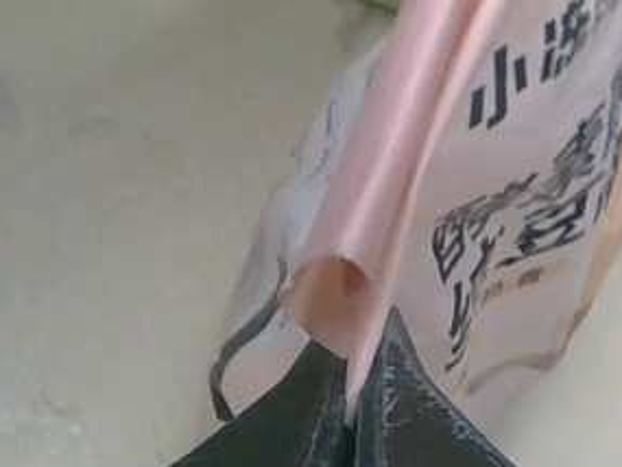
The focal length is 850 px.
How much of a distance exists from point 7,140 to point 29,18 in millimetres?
58

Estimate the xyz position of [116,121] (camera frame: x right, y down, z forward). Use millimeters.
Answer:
(-82, -49, 373)

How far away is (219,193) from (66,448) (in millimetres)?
117

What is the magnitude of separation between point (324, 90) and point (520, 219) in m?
0.24

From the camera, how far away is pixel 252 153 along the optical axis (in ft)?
1.25

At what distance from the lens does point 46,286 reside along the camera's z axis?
34.7cm

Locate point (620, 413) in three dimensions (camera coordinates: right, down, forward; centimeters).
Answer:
(14.2, 8.3, 38.1)

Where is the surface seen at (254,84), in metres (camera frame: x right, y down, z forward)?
(-0.025, -0.069, 0.392)

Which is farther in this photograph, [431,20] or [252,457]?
[431,20]

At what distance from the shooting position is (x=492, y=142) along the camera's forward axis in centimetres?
13.5

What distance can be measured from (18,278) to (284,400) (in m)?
0.27

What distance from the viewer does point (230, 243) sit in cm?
36.7

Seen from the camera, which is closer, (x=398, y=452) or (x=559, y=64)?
(x=398, y=452)

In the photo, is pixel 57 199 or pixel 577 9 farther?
pixel 57 199

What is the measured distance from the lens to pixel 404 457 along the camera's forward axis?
85 millimetres

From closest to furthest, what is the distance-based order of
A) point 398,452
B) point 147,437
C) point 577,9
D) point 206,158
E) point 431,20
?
1. point 398,452
2. point 431,20
3. point 577,9
4. point 147,437
5. point 206,158

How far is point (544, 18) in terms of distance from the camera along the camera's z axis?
5.09 inches

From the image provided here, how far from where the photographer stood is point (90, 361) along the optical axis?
0.34 m

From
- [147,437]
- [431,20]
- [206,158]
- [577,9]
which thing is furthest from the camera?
[206,158]

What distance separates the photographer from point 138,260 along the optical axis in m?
0.36

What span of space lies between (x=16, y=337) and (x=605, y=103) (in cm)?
25.2

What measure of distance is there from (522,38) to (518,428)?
27.5cm

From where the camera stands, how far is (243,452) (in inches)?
3.47
